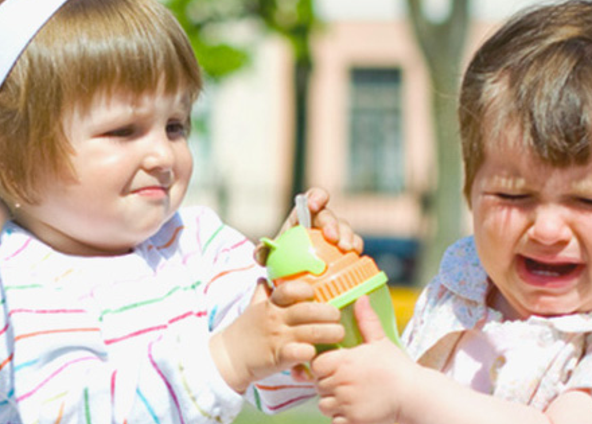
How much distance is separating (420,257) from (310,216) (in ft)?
49.3

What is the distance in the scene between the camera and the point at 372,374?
82.3 inches

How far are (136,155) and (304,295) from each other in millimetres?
555

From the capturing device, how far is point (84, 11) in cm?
246

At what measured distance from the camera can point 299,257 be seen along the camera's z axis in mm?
2100

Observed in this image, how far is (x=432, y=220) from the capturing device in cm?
1289

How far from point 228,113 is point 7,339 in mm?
22530

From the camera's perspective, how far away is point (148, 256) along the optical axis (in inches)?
104

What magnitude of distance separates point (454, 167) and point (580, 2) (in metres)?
9.80

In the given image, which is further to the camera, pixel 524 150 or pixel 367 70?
pixel 367 70

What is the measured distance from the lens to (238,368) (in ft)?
7.00

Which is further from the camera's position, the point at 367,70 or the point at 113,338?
the point at 367,70

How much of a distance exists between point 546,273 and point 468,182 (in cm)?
25

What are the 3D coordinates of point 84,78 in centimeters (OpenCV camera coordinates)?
(-41, -25, 240)

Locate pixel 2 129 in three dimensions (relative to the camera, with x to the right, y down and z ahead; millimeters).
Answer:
(-578, -161, 2459)

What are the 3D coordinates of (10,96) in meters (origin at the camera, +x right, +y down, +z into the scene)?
(-0.56, -0.22, 2.43)

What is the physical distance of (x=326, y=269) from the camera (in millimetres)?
2092

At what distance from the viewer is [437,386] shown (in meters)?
2.11

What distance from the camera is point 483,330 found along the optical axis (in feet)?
7.90

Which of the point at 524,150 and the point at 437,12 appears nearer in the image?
the point at 524,150

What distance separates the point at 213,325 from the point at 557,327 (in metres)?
0.77
